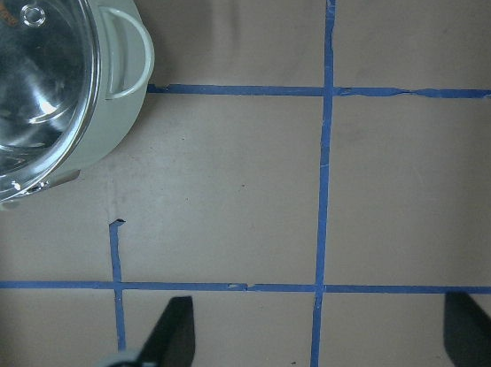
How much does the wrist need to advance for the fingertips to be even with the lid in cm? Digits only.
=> 25.5
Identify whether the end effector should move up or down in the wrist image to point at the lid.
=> up
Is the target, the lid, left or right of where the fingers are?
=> left
